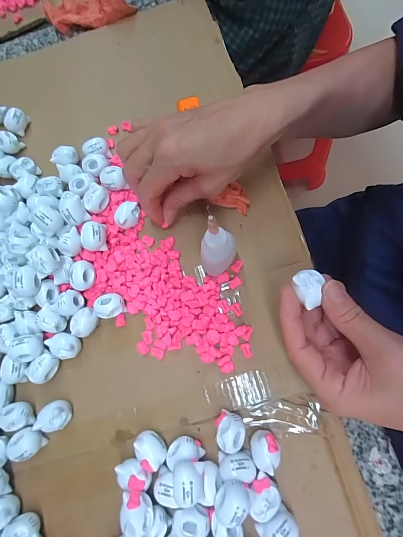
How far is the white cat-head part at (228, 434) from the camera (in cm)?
21.9
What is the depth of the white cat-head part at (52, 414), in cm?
23.6
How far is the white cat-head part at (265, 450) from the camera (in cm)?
21.5
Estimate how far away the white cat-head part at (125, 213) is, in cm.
26.7
